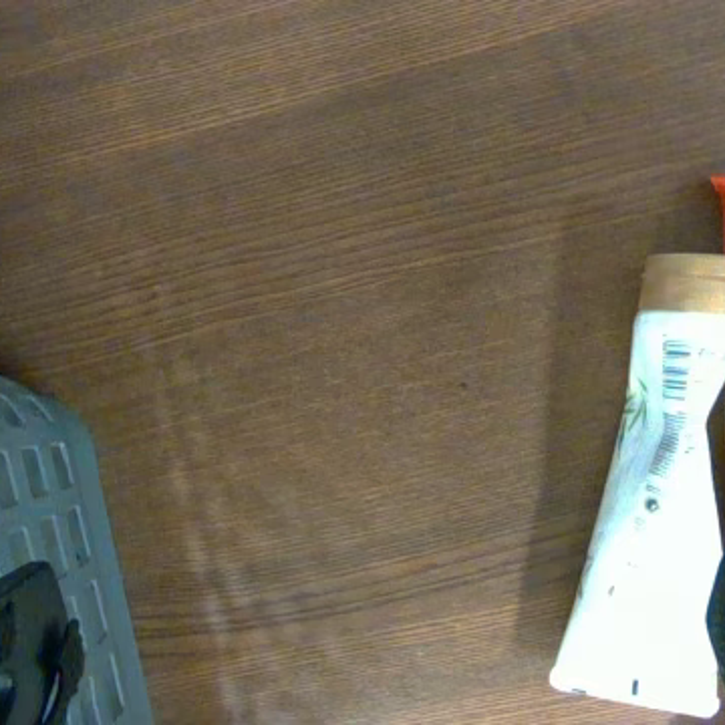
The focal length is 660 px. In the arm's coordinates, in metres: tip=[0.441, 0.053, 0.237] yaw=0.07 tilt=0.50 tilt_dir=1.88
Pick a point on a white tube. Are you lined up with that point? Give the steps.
White tube: at (637, 657)
Going straight down, the gripper lands at: (450, 442)
Offset right in the image ≈ 0.090 m
Offset up in the image ≈ -0.099 m
Image right, in the arm's axes = (cos(yaw), sin(yaw)) = (cos(0.07), sin(0.07)) = (0.998, 0.070)
Image up, in the arm's axes = (-sin(yaw), cos(yaw)) = (-0.070, 0.998)
Move = offset right × image right + offset up × image up = 0.090 × (0.998, 0.070) + (-0.099) × (-0.070, 0.998) = (0.097, -0.093) m
Goal = tip + move = (0.441, 0.053) + (0.097, -0.093) = (0.538, -0.040) m
Distance to move = √(0.097² + (-0.093)²) = 0.134 m
Lined up (within 0.02 m)? 0.134 ≥ 0.02, so no
